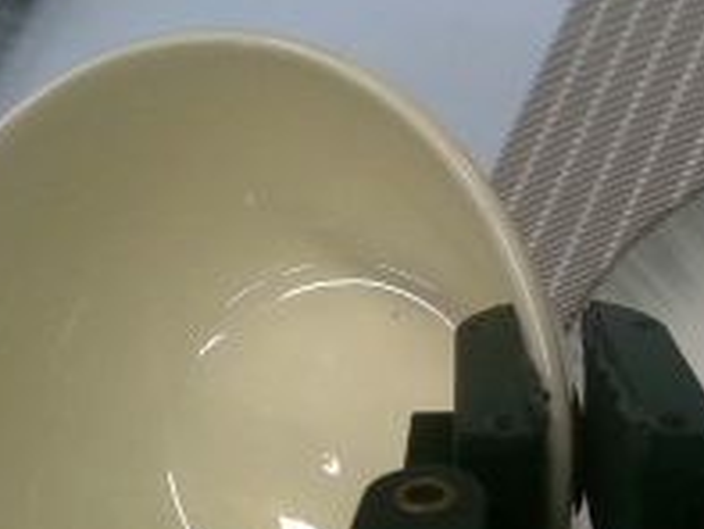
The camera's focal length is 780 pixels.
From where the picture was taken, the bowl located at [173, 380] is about 7.7in away.
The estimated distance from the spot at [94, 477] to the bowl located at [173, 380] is 1.1in.
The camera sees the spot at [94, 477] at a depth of 7.6in.
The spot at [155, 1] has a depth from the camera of 15.5in.
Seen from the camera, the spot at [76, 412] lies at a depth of 7.7in.
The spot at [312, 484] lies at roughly 7.2in from the camera.
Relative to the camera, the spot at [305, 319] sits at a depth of 7.4in.
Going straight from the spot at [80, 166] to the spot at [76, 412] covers 2.3in.
